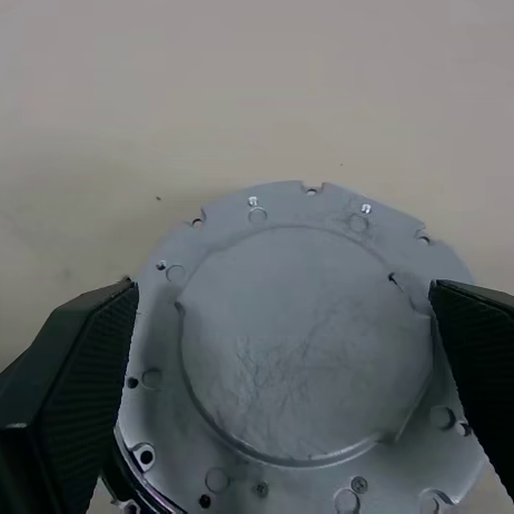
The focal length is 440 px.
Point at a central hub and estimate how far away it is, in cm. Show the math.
Pixel: (307, 349)
Edges: (180, 351), (429, 340)
Apparent size = √((429 − 180)² + (351 − 340)²) = 249 px
Actual size ≈ 5.5 cm
Depth = focal length × actual size / apparent size = 440 × 5.5 / 249 = 9.7 cm
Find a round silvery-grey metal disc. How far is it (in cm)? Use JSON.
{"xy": [289, 379], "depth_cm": 9.1}
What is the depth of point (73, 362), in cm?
6.5
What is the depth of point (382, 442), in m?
0.089
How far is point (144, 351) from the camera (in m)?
0.100
